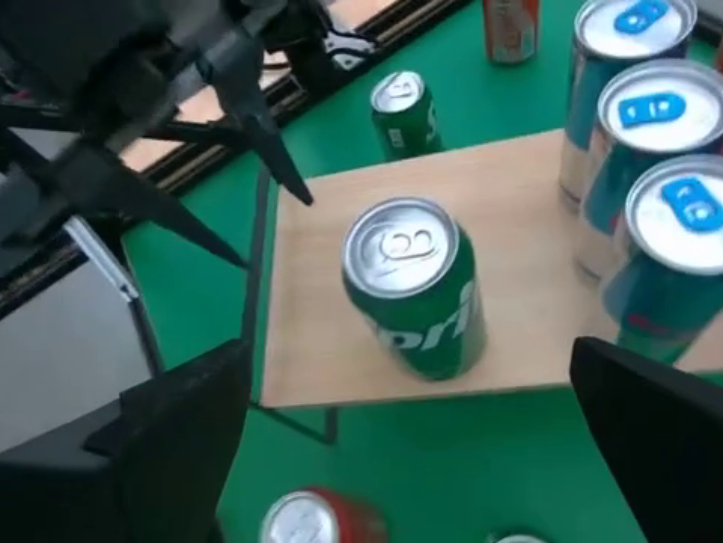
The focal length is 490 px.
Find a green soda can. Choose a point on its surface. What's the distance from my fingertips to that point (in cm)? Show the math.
Where the fingertips would meet: pixel (408, 357), depth ≈ 10.9 cm
Green soda can: pixel (401, 98), depth ≈ 47.1 cm
Ahead = object depth - fingertip depth = 47.1 - 10.9 = 36.2 cm
Right of the fingertips ≈ 2.8 cm
Down from the fingertips ≈ -18.9 cm
Straight-line distance = sqrt(ahead^2 + right^2 + down^2) = sqrt(36.2^2 + 2.8^2 + (-18.9)^2) = 40.9 cm
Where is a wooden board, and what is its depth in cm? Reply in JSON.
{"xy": [491, 181], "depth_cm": 37.7}
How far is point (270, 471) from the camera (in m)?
0.472
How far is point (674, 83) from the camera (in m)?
0.213
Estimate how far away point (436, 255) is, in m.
0.218
